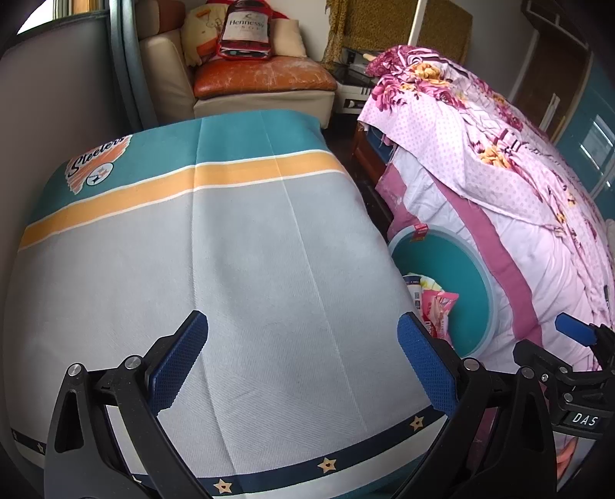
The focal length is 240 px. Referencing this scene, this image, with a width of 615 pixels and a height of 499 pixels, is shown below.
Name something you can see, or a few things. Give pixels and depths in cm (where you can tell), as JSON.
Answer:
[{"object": "cloth", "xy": [231, 269], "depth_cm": 22.3}, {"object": "white cup", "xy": [415, 286], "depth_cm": 36.0}, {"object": "pink wrapper", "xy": [438, 307], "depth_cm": 33.2}, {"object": "teal bin", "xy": [482, 284], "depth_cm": 32.8}, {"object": "pink floral bed", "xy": [500, 173]}]

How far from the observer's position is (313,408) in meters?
0.16

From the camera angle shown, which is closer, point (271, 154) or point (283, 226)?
point (283, 226)

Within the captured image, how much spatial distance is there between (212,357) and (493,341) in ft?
1.58

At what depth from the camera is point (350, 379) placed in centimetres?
18.0

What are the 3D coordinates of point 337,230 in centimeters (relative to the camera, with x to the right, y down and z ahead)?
(4.1, -2.2, 26.2)

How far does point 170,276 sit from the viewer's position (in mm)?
211

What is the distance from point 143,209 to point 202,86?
2.653 feet

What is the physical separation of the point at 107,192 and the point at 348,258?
0.36m

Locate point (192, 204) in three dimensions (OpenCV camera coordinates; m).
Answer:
(-0.131, -0.056, 0.261)

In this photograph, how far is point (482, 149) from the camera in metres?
0.35

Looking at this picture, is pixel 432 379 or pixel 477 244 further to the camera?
pixel 477 244

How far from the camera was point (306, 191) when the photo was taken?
0.29 m

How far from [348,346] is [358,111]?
146.0 cm

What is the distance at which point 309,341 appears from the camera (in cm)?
19.5

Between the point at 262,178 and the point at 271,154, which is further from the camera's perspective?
the point at 271,154

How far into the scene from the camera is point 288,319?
204mm

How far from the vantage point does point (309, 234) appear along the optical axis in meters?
0.26
